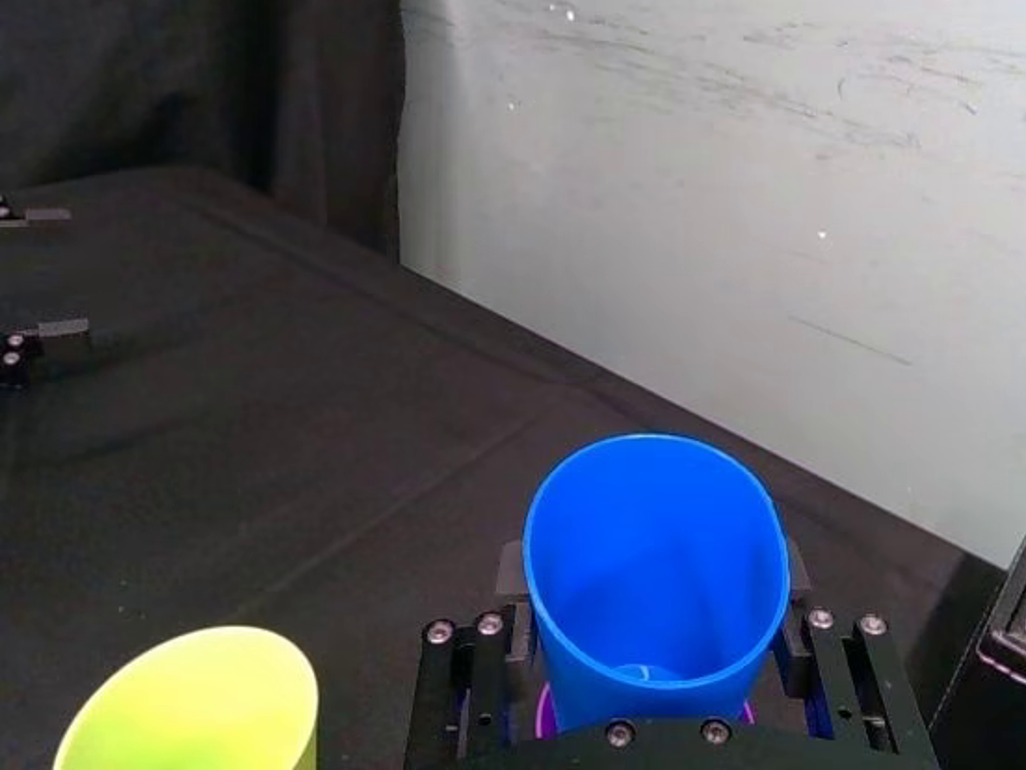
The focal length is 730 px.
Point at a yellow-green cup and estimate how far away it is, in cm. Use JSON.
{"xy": [220, 696], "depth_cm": 22.8}
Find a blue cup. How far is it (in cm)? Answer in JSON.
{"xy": [655, 538], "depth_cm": 18.4}
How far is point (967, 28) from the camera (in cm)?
52.7
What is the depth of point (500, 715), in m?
0.138
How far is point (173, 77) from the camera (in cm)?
72.2
